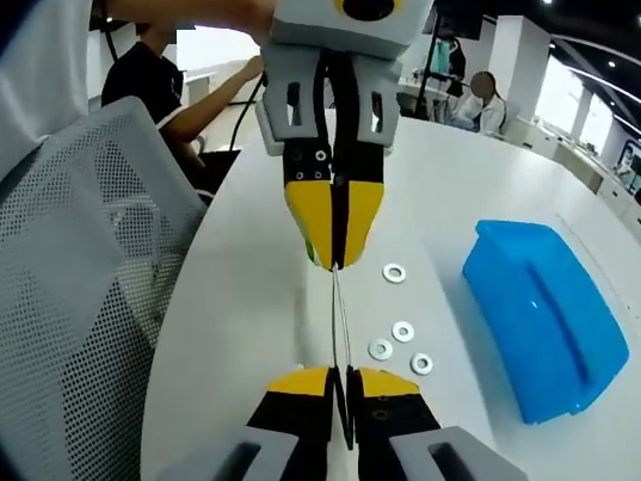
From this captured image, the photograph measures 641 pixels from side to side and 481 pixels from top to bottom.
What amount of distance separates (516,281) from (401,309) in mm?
88

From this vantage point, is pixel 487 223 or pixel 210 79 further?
pixel 210 79

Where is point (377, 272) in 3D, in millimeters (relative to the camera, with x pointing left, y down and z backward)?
(-47, 26, -203)

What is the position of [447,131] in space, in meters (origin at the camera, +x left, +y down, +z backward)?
(-0.342, -0.310, -0.592)

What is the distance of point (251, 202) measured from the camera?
0.895ft

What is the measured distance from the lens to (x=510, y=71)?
89.95 inches

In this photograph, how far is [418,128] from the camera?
56.9cm

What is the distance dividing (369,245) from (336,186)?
0.338 ft

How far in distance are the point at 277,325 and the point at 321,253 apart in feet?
0.224

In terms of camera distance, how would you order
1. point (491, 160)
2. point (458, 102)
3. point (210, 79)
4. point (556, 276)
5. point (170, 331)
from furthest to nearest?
point (210, 79) → point (458, 102) → point (491, 160) → point (556, 276) → point (170, 331)

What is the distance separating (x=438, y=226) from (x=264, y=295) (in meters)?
0.196

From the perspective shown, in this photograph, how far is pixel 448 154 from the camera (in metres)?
0.442

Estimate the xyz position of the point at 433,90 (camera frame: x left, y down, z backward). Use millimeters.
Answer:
(-931, -1322, -1732)

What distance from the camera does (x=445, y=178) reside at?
0.351 meters

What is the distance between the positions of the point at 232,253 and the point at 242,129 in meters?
2.879

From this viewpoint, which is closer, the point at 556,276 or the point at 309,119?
the point at 309,119

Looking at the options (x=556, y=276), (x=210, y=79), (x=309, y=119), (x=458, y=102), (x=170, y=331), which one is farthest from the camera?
(x=210, y=79)

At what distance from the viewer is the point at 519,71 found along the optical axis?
2194mm

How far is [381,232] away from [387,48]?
0.170 m

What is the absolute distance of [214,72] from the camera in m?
3.257

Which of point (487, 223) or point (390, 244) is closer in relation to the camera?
point (487, 223)

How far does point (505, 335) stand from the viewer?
138 millimetres

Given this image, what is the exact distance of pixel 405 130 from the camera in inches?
21.07
